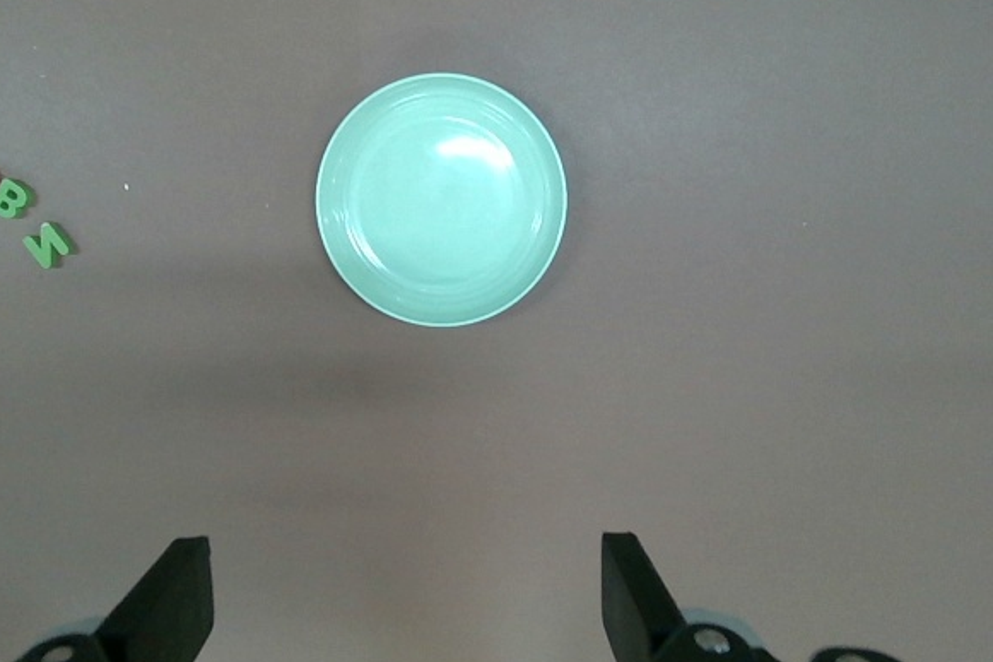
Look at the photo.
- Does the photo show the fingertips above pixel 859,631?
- Yes.
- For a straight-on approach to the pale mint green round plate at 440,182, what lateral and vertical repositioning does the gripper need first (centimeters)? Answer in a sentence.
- The in-plane displacement between the gripper axis and the pale mint green round plate at 440,182 amounts to 0.6 cm to the right and 11.5 cm up.
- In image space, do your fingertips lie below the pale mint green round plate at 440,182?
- Yes.
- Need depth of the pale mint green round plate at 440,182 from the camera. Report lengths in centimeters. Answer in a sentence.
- The camera's distance to the pale mint green round plate at 440,182 comes out to 53.7 cm.
